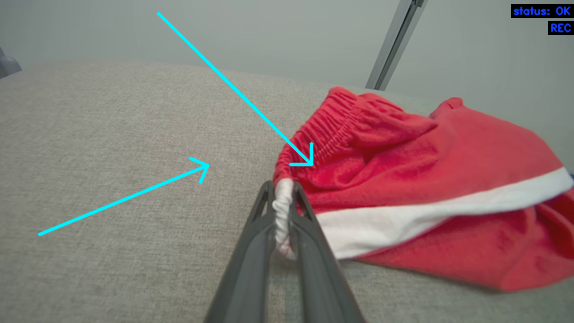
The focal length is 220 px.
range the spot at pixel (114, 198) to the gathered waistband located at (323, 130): 5.1 inches
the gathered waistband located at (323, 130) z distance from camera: 4.6 inches
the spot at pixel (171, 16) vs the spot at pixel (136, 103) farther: the spot at pixel (171, 16)
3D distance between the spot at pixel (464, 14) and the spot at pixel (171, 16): 27.5 inches
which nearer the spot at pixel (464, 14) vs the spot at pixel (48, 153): the spot at pixel (48, 153)
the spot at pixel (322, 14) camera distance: 19.8 inches
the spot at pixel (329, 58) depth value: 22.5 inches
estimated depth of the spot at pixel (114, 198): 5.0 inches
